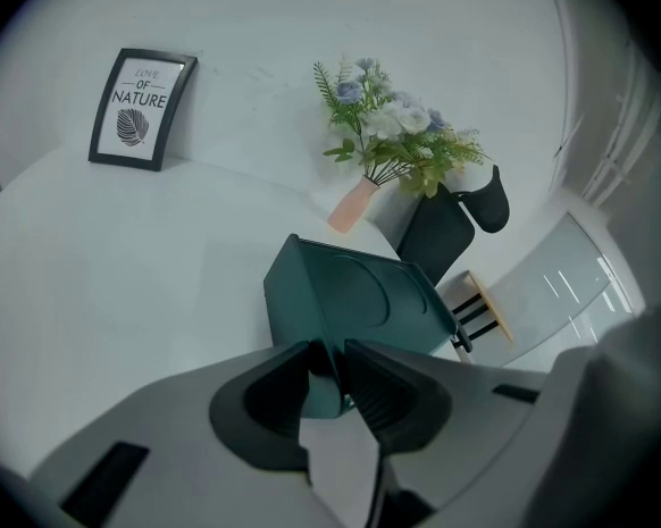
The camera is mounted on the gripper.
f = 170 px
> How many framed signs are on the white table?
One
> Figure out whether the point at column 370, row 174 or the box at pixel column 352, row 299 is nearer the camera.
the box at pixel column 352, row 299
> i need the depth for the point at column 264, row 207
~11.3 inches
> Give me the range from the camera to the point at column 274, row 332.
~6.0 inches
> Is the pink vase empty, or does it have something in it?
It has flowers in it
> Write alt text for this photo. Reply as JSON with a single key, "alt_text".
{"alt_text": "Wrist-camera view of black gripper fingers at a dark green box on a white table, with a framed sign and a pink vase of flowers behind it."}
